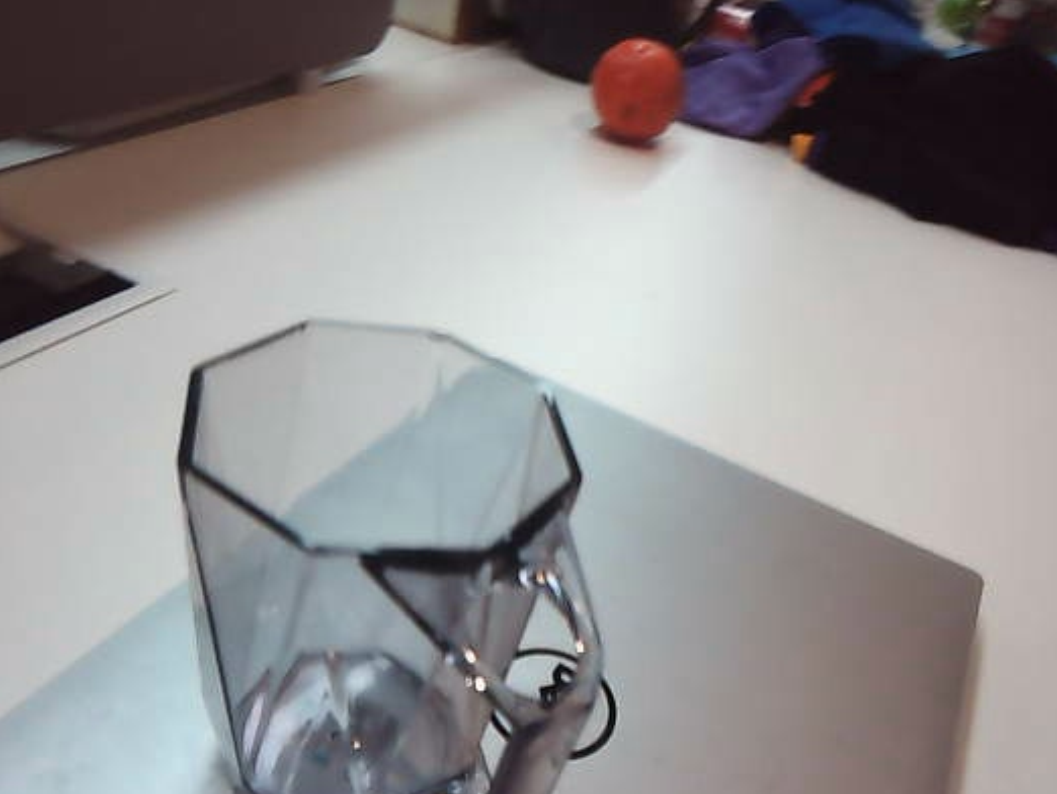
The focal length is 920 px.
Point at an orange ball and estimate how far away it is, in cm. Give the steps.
Position in the image: (636, 77)
Edges: (592, 91), (683, 91)
Size in pixels = 683 - 592 = 91 px
Physical size ≈ 7.5 cm
Distance from the camera = focal length · physical size / size in pixels = 920 · 7.5 / 91 = 75.8 cm
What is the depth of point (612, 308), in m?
0.533
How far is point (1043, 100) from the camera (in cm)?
72.4
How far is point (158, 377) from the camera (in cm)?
39.5
